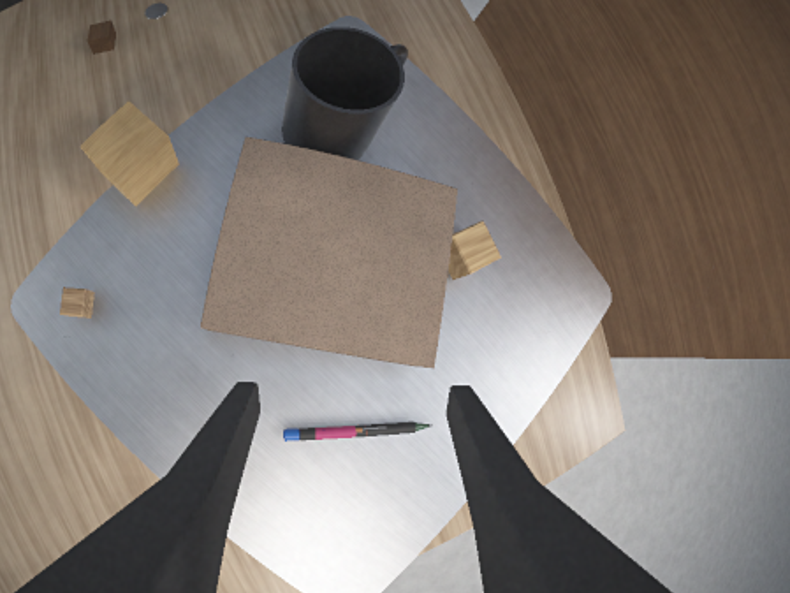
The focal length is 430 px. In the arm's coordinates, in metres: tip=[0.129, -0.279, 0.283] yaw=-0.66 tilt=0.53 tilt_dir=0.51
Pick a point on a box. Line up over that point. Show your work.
Box: pixel (331, 256)
Spot straight below the gripper: (298, 371)
Gap right in the picture ≈ 0.018 m
Gap up in the picture ≈ 0.083 m
Picture right, in the arm's axes = (cos(yaw), sin(yaw)) = (cos(-0.66), sin(-0.66)) = (0.790, -0.613)
Picture up, in the arm's axes = (-sin(yaw), cos(yaw)) = (0.613, 0.790)
Move = gap right × picture right + gap up × picture up = 0.018 × (0.790, -0.613) + 0.083 × (0.613, 0.790) = (0.065, 0.055) m
New position = tip + move = (0.129, -0.279) + (0.065, 0.055) = (0.194, -0.224) m
Length of the move = √(0.065² + 0.055²) = 0.085 m
Lined up to begin with (within 0.02 m)? 0.085 ≥ 0.02, so no
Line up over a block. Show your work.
Block: pixel (131, 152)
Spot straight below the gripper: (298, 371)
Gap right in the picture ≈ -0.134 m
Gap up in the picture ≈ 0.157 m
Picture right, in the arm's axes = (cos(yaw), sin(yaw)) = (cos(-0.66), sin(-0.66)) = (0.790, -0.613)
Picture up, in the arm's axes = (-sin(yaw), cos(yaw)) = (0.613, 0.790)
Move = gap right × picture right + gap up × picture up = -0.134 × (0.790, -0.613) + 0.157 × (0.613, 0.790) = (-0.010, 0.206) m
New position = tip + move = (0.129, -0.279) + (-0.010, 0.206) = (0.119, -0.073) m
Length of the move = √((-0.010)² + 0.206²) = 0.206 m
Lined up to begin with (within 0.02 m)? 0.206 ≥ 0.02, so no
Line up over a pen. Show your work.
Pen: pixel (352, 431)
Spot straight below the gripper: (298, 371)
Gap right in the picture ≈ 0.042 m
Gap up in the picture ≈ -0.048 m
Picture right, in the arm's axes = (cos(yaw), sin(yaw)) = (cos(-0.66), sin(-0.66)) = (0.790, -0.613)
Picture up, in the arm's axes = (-sin(yaw), cos(yaw)) = (0.613, 0.790)
Move = gap right × picture right + gap up × picture up = 0.042 × (0.790, -0.613) + (-0.048) × (0.613, 0.790) = (0.004, -0.064) m
New position = tip + move = (0.129, -0.279) + (0.004, -0.064) = (0.133, -0.343) m
Length of the move = √(0.004² + (-0.064)²) = 0.064 m
Lined up to begin with (within 0.02 m)? 0.064 ≥ 0.02, so no
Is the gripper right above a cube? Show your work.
Cube: pixel (472, 250)
Spot straight below the gripper: (298, 371)
Gap right in the picture ≈ 0.134 m
Gap up in the picture ≈ 0.099 m
Picture right, in the arm's axes = (cos(yaw), sin(yaw)) = (cos(-0.66), sin(-0.66)) = (0.790, -0.613)
Picture up, in the arm's axes = (-sin(yaw), cos(yaw)) = (0.613, 0.790)
Move = gap right × picture right + gap up × picture up = 0.134 × (0.790, -0.613) + 0.099 × (0.613, 0.790) = (0.167, -0.004) m
New position = tip + move = (0.129, -0.279) + (0.167, -0.004) = (0.296, -0.283) m
Length of the move = √(0.167² + (-0.004)²) = 0.167 m
Lined up (within 0.02 m)? 0.167 ≥ 0.02, so no
